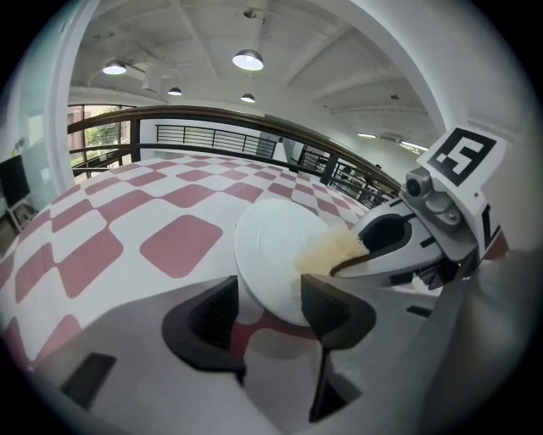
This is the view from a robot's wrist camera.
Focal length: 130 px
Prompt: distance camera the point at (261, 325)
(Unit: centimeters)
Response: 8.2 cm

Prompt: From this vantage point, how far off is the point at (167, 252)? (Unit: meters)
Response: 0.108 m

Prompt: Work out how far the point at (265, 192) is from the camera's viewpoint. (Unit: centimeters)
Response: 30.1 cm

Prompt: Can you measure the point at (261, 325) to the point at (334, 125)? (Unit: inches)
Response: 250.3 in

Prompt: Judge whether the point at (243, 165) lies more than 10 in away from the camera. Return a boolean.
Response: True

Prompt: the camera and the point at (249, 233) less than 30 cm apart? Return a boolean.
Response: True

